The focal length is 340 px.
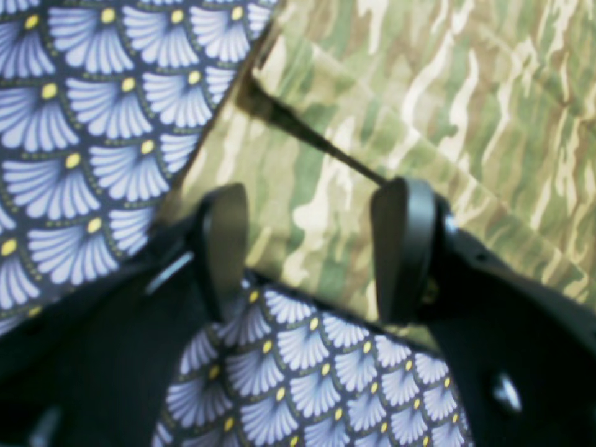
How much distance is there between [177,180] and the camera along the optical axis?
0.523 ft

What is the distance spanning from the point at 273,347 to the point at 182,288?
0.330ft

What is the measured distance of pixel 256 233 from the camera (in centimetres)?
16.7

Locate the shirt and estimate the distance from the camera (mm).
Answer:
(469, 123), 230 mm

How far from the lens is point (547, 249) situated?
0.25m

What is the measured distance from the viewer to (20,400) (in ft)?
0.15

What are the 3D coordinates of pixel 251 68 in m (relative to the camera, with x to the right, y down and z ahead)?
(-0.023, -0.078, 0.172)

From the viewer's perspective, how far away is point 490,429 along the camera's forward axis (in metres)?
0.07

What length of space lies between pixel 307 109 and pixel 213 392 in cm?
14.5

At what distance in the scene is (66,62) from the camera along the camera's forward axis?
5.61 inches

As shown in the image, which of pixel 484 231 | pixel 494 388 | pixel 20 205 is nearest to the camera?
pixel 494 388

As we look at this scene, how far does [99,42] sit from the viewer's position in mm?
147

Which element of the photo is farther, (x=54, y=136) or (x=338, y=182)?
(x=338, y=182)

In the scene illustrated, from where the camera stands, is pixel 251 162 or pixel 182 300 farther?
pixel 251 162

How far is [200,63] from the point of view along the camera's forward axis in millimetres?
164

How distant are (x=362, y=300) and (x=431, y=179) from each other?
0.09m

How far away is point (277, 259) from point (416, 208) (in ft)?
0.33

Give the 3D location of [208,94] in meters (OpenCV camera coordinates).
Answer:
(-0.043, -0.062, 0.165)
